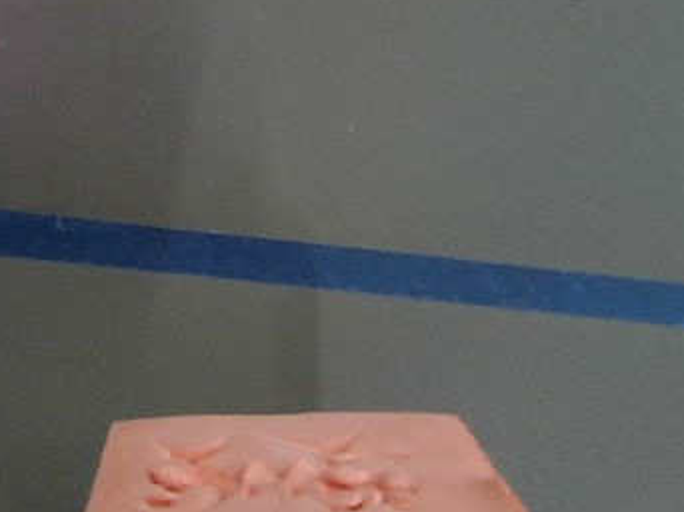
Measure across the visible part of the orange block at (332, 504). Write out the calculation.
True size ~ 5.7 cm
Edge pixels: (89, 504), (521, 504)
Apparent size = 521 - 89 = 432 px
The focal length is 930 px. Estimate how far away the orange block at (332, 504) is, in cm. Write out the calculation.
Depth = focal length * true size / apparent size = 930 * 5.7 / 432 = 12.3 cm
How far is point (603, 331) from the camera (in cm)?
21.3
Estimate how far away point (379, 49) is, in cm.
20.8
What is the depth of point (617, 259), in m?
0.213
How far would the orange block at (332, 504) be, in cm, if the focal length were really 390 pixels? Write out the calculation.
Depth = focal length * true size / apparent size = 390 * 5.7 / 432 = 5.1 cm
